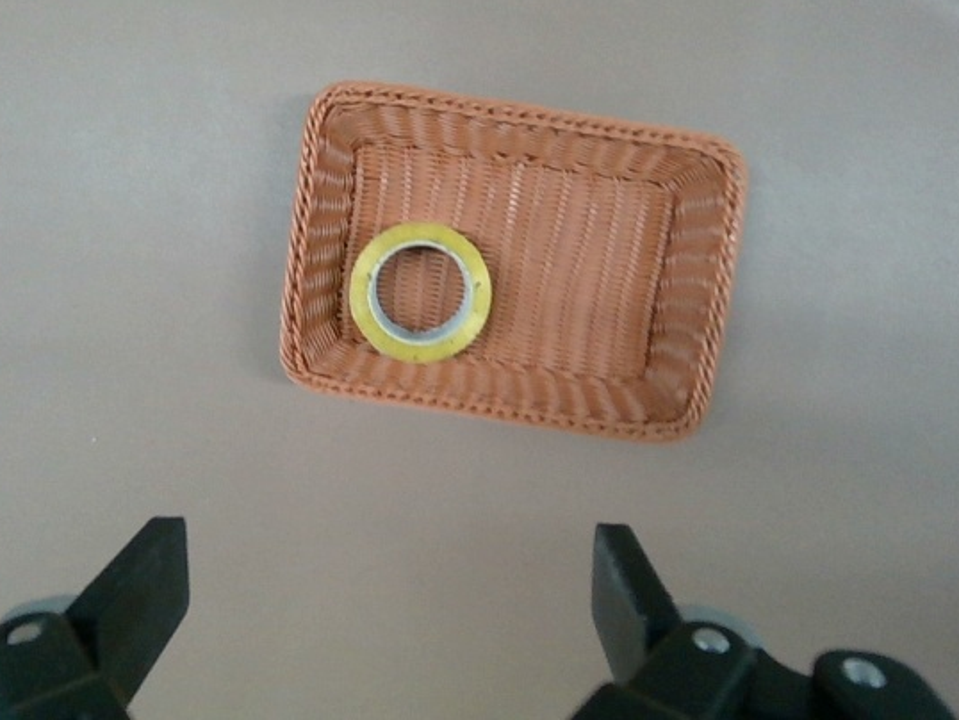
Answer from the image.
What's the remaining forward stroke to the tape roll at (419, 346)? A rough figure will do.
0.40 m
